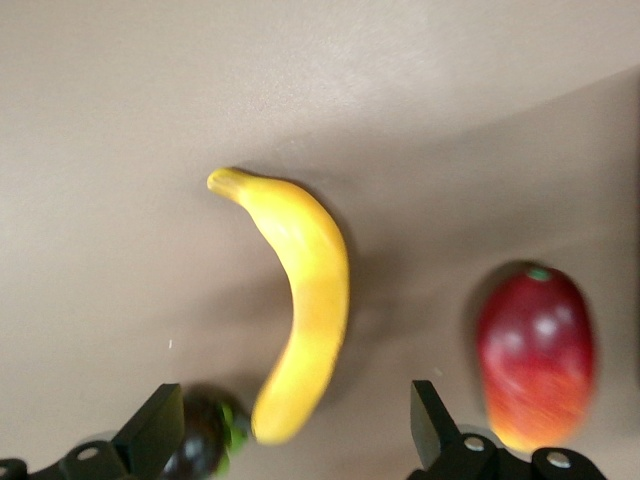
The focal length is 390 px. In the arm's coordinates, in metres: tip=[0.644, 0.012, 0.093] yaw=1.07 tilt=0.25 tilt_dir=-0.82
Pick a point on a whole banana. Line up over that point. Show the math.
Whole banana: at (299, 300)
Where the gripper would land: (313, 315)
Gap right in the image ≈ -0.008 m
Gap up in the image ≈ 0.008 m
Image right, in the arm's axes = (cos(yaw), sin(yaw)) = (cos(1.07), sin(1.07)) = (0.480, 0.877)
Image up, in the arm's axes = (-sin(yaw), cos(yaw)) = (-0.877, 0.480)
Move = gap right · image right + gap up · image up = -0.008 · (0.480, 0.877) + 0.008 · (-0.877, 0.480) = (-0.011, -0.003) m
Goal = tip + move = (0.644, 0.012) + (-0.011, -0.003) = (0.633, 0.009) m
Length of the move = √((-0.011)² + (-0.003)²) = 0.011 m
Lined up already (within 0.02 m)? 0.011 < 0.02, so yes
